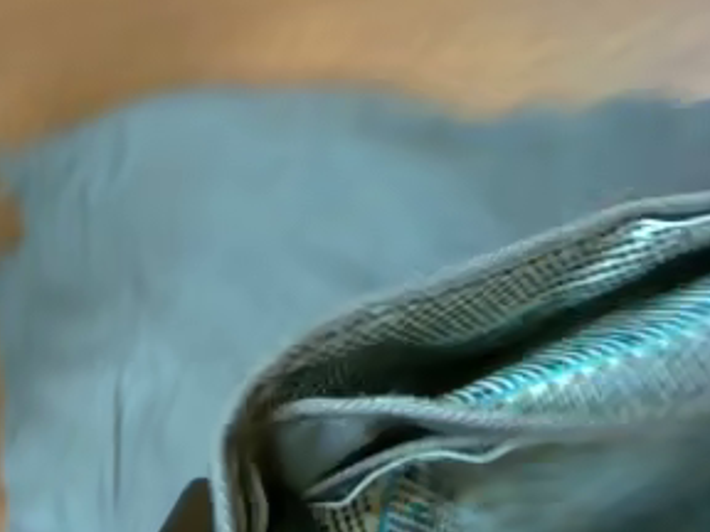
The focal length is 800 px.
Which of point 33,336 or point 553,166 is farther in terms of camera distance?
point 33,336

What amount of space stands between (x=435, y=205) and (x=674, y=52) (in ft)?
0.339

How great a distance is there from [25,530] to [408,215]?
0.792 ft

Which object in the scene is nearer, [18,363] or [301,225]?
[301,225]

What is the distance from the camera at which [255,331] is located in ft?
1.153

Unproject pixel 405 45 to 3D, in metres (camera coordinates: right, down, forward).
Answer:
(0.021, -0.097, 0.354)

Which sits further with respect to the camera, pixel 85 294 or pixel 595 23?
pixel 85 294

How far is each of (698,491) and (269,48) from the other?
0.259 meters

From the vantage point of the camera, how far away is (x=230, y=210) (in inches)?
14.64

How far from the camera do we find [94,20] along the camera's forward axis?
1.414ft

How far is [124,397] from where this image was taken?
37.6 cm

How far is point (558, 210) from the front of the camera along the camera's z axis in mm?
303

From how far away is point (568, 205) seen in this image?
0.992 ft

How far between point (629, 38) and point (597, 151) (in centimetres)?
4.8

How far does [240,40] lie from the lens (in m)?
0.389

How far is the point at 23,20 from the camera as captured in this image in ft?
1.490

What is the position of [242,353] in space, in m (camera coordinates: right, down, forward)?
(-0.050, 0.039, 0.352)

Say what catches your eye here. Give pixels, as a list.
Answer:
- small tag (383, 528)
